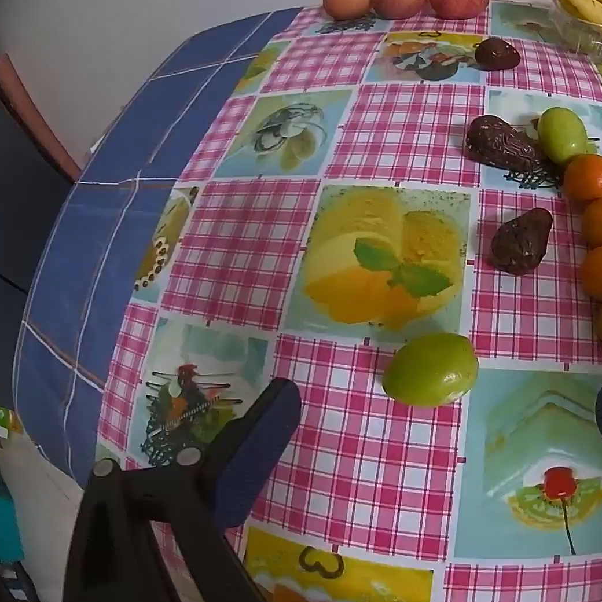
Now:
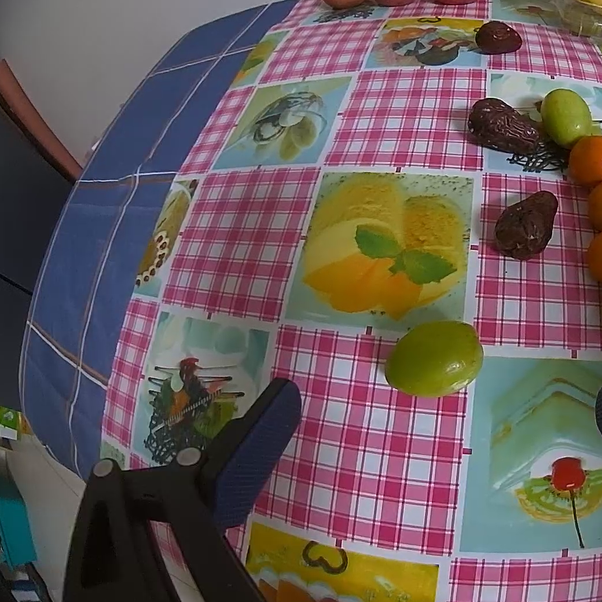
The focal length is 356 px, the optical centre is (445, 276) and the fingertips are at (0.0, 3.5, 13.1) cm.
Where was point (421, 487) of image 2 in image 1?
[416, 494]
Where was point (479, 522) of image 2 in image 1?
[473, 529]
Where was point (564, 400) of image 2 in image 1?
[556, 411]
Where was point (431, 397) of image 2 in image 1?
[427, 407]
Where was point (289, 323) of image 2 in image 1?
[288, 332]
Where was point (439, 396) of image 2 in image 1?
[434, 407]
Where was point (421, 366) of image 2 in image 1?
[418, 376]
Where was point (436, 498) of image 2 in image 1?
[431, 505]
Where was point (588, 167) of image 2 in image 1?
[583, 185]
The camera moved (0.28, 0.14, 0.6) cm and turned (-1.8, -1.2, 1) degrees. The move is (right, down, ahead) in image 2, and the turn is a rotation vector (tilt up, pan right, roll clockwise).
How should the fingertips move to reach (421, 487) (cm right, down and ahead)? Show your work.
Match in image 1: (416, 494)
Lens distortion: too large to triangulate
Depth by eye ≈ 16.5 cm
Right of the camera ≈ -1.3 cm
Down from the camera ≈ 11.2 cm
Offset = (right, down, depth) − fingertips = (-1.3, 11.2, 16.5) − (0.0, 3.5, 13.1) = (-1.3, 7.7, 3.4) cm
If I closed now, would that point be between the fingertips? no
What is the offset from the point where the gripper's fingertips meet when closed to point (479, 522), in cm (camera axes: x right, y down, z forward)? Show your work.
Match in image 1: (473, 529)
Lens distortion: too large to triangulate
Depth by eye ≈ 15.4 cm
Right of the camera ≈ 1.8 cm
Down from the camera ≈ 12.9 cm
Offset = (right, down, depth) − fingertips = (1.8, 12.9, 15.4) − (0.0, 3.5, 13.1) = (1.8, 9.4, 2.3) cm
If I closed now, would that point be between the fingertips? no
